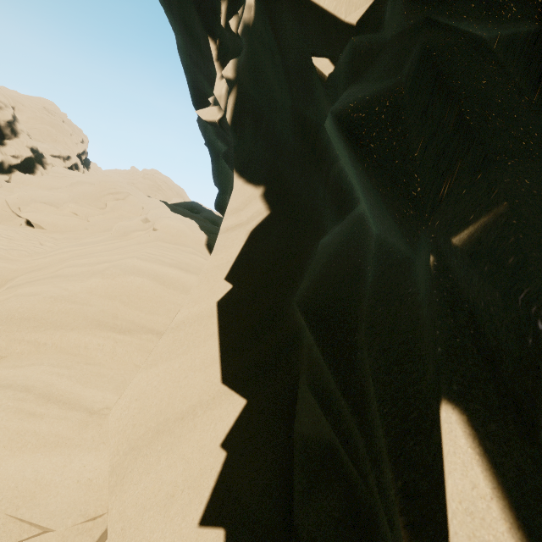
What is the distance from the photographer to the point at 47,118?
178ft

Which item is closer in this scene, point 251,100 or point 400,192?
point 400,192

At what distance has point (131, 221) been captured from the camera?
435 inches

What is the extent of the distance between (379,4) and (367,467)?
4.56 metres

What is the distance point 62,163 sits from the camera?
161ft

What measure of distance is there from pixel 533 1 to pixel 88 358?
20.4ft

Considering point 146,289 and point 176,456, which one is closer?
point 176,456

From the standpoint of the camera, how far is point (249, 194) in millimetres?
6082

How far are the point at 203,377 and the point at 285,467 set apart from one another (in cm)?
136

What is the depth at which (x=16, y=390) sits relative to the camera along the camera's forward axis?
11.8 ft

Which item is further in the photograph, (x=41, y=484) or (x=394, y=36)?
(x=41, y=484)

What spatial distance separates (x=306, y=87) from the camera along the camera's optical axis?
4.71 metres

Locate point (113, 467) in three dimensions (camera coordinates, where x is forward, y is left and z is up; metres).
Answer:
(2.97, 1.73, -2.15)

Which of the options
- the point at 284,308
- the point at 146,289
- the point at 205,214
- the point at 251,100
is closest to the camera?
the point at 284,308

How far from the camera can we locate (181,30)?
12.7 metres

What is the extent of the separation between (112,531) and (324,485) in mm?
2135

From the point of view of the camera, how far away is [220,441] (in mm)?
2854

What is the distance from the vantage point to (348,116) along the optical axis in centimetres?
138

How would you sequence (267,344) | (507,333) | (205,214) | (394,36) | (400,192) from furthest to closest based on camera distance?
(205,214) → (267,344) → (394,36) → (400,192) → (507,333)

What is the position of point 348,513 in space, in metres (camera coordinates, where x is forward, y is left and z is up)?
(2.12, -0.61, -1.90)

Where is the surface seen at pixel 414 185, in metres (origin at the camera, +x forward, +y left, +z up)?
(1.21, -0.64, 0.38)

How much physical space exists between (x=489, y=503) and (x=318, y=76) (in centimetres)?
455

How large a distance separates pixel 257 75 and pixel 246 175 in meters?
2.26
